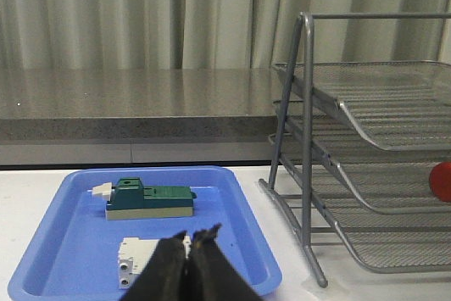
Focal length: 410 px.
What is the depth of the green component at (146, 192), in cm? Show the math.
Actual size ~ 11.2 cm
Endpoints: (111, 194), (191, 190)
Apparent size = sqrt((191 - 111)**2 + (194 - 190)**2) = 80 px
Distance from the camera = focal length * actual size / apparent size = 410 * 11.2 / 80 = 57.4 cm
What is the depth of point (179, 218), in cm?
57.5
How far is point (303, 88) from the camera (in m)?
0.46
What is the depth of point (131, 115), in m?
0.73
